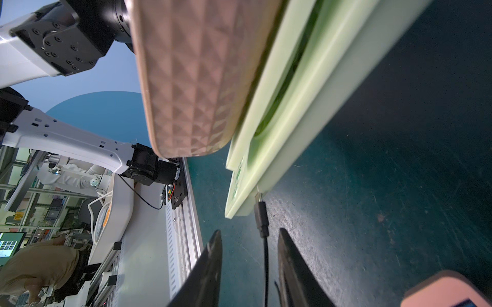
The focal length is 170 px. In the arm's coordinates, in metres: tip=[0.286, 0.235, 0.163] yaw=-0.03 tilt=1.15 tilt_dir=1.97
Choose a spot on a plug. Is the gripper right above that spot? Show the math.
Plug: pixel (259, 214)
Where the gripper would land: (340, 246)
Error right in the picture ≈ 0.010 m (measured parallel to the ground, though from here the point appears left of the landing spot)
Error up in the picture ≈ 0.012 m
Picture right, in the arm's axes = (cos(yaw), sin(yaw)) = (cos(-0.03), sin(-0.03)) = (1.000, -0.030)
Picture up, in the arm's axes = (-sin(yaw), cos(yaw)) = (0.030, 1.000)
Move = error right * picture right + error up * picture up = 0.010 * (1.000, -0.030) + 0.012 * (0.030, 1.000) = (0.010, 0.012) m
New position = tip + move = (0.286, 0.235) + (0.010, 0.012) = (0.296, 0.247) m
Length of the move = sqrt(0.010^2 + 0.012^2) = 0.016 m
Lined up (within 0.02 m)? 0.016 < 0.02, so yes
